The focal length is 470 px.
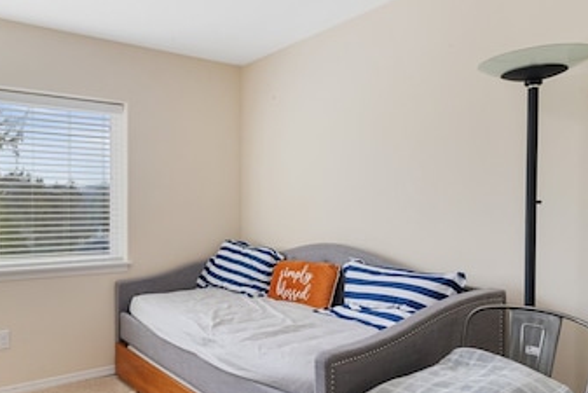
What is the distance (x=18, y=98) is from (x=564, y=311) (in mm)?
3195

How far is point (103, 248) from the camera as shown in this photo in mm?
3279

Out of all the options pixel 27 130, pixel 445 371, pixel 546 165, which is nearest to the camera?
pixel 445 371

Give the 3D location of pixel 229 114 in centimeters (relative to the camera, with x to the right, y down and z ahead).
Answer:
(-57, -68, 394)

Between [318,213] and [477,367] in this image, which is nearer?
[477,367]

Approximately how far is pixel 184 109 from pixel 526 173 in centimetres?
234

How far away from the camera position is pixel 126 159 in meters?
3.29

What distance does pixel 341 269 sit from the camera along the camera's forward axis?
308cm

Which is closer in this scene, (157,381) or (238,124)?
(157,381)

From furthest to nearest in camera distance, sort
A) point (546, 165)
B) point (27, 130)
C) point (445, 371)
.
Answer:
point (27, 130) > point (546, 165) > point (445, 371)

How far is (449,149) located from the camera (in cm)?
274

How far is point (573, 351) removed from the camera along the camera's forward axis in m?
2.35

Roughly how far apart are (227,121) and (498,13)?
6.75 ft

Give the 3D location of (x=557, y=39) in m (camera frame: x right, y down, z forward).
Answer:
(1.12, -0.69, 2.40)

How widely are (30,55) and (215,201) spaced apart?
175 centimetres

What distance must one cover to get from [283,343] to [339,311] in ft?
1.96

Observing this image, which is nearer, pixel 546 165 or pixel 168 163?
pixel 546 165

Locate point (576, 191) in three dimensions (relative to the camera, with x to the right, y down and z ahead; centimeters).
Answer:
(118, -2, 235)

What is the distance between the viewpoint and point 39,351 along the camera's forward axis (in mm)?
2831

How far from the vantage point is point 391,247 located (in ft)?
9.83

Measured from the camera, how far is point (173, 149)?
3551 millimetres

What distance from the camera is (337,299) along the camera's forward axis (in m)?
3.02

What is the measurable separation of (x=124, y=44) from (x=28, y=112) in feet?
2.81
